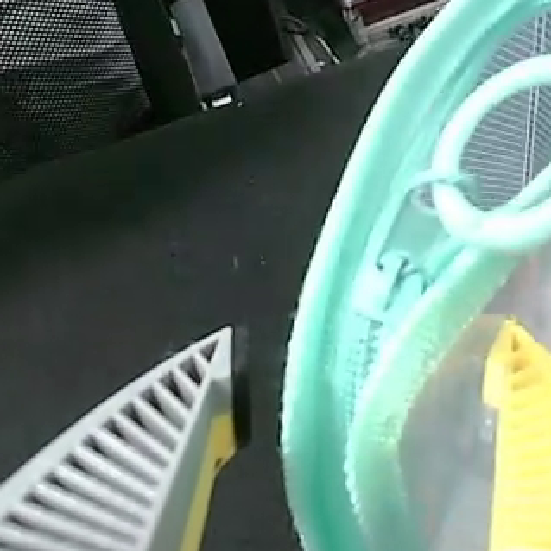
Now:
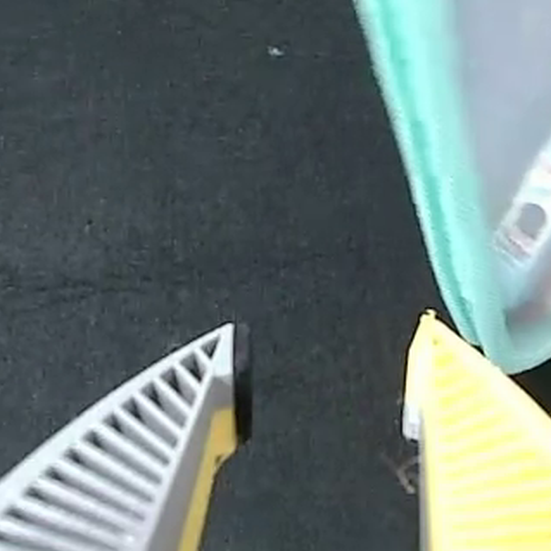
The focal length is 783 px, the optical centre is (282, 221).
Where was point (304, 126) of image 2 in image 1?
hidden
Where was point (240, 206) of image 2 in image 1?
hidden
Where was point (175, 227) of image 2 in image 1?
hidden
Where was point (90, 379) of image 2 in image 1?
out of view
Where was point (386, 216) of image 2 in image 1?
hidden
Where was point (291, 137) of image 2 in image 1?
hidden
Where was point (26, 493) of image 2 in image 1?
on the gripper
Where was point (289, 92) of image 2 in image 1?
hidden
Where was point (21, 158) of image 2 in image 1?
out of view
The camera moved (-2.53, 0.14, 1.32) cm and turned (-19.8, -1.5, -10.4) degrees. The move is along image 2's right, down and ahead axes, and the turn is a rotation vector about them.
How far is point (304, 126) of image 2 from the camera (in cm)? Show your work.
Same point in image 1: hidden, so can't triangulate
Estimated depth: about 33.9 cm
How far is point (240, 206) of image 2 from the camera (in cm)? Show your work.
Same point in image 1: hidden, so can't triangulate
Estimated depth: about 32.6 cm
